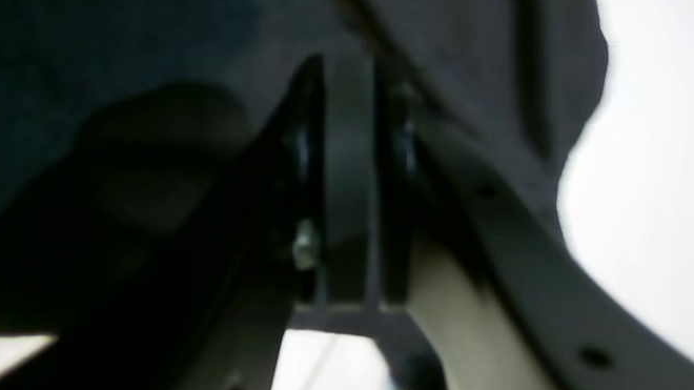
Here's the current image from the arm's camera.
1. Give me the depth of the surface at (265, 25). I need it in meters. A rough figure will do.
It's about 0.18 m away.
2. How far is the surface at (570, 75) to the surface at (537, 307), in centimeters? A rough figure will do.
Straight line: 20 cm.
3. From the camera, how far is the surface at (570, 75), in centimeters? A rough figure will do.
Approximately 24 cm.
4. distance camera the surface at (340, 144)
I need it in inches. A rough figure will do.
Estimated at 4 in.
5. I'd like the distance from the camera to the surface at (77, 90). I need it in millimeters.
That's 153 mm.
